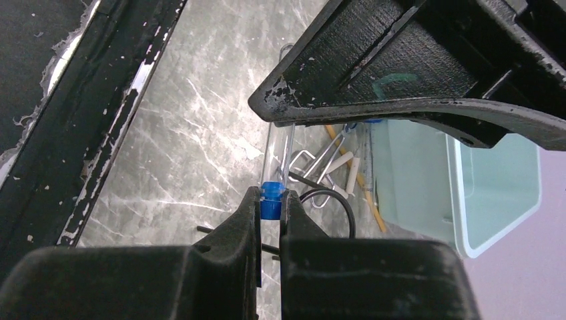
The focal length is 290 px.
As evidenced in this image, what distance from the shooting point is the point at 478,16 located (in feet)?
0.307

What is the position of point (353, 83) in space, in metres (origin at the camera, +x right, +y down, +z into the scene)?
(0.025, -0.029, 0.112)

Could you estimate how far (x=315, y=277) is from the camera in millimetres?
31

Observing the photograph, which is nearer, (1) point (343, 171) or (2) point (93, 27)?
(2) point (93, 27)

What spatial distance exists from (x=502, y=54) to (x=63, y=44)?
305 mm

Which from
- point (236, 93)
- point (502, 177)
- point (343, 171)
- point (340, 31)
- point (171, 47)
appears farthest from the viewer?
point (502, 177)

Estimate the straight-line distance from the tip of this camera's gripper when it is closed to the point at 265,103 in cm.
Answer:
5.2

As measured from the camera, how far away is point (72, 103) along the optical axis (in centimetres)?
24.7

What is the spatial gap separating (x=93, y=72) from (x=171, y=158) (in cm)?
10.1

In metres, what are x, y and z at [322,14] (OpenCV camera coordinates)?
(0.013, -0.054, 0.109)

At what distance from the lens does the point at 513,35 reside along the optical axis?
90mm

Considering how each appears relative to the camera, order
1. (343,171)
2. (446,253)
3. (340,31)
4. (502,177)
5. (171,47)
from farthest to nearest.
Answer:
(502,177)
(343,171)
(171,47)
(340,31)
(446,253)

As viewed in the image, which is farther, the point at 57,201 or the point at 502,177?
the point at 502,177

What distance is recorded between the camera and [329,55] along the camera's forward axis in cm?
11.2

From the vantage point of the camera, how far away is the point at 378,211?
1.544 feet

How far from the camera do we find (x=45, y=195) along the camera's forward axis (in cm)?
23.6

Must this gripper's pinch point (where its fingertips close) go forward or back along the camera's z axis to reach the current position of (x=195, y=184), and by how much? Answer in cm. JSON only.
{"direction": "forward", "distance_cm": 15.8}

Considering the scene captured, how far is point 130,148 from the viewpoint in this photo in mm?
273

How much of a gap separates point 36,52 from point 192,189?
173 mm

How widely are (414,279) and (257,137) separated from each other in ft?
1.068

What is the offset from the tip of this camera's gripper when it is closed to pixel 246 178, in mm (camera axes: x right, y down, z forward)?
(-43, 4, 193)

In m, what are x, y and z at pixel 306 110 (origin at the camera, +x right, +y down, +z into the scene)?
(0.007, -0.019, 0.115)

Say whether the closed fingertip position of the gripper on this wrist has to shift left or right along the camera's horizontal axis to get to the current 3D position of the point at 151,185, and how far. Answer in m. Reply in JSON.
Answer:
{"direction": "left", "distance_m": 0.128}

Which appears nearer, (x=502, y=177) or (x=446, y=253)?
(x=446, y=253)

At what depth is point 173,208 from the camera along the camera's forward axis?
0.965 feet

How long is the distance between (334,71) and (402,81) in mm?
26

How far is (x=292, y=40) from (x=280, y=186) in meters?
0.301
